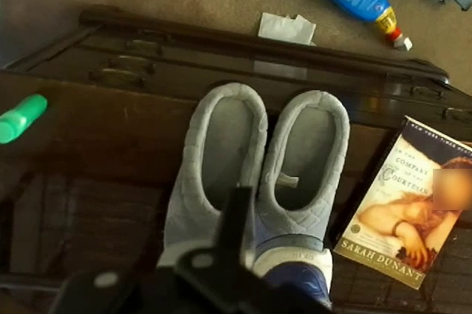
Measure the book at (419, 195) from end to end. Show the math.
Actual size ≈ 20.5 cm
Endpoints: (378, 270), (452, 138)
Apparent size = sqrt((452 - 378)^2 + (270 - 138)^2) = 151 px
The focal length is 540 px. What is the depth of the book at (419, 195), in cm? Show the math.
Distance from the camera = focal length * actual size / apparent size = 540 * 20.5 / 151 = 73.3 cm
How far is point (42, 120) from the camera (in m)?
0.62
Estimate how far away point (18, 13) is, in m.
1.30
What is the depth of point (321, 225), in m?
0.66
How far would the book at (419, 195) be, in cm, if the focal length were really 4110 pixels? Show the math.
Distance from the camera = focal length * actual size / apparent size = 4110 * 20.5 / 151 = 558.0 cm
